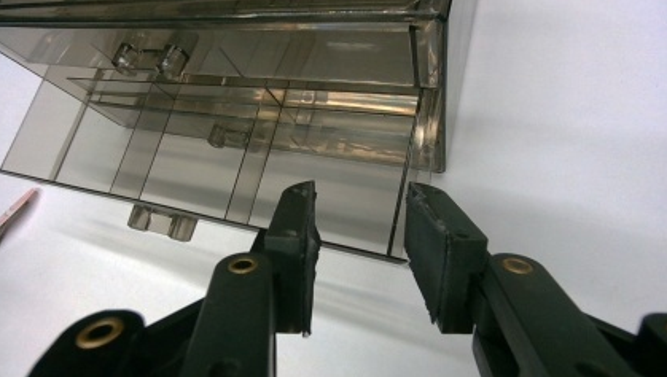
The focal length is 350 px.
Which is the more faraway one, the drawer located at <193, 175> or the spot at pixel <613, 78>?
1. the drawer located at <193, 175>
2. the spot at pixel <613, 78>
1.
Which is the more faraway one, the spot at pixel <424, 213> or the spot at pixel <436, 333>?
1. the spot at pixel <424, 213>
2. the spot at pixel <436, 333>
2.
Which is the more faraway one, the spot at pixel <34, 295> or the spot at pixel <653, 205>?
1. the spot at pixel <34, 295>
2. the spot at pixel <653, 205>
1.
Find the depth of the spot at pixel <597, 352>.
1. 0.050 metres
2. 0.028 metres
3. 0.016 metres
1.
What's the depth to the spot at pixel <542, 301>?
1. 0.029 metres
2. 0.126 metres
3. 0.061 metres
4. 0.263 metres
3.
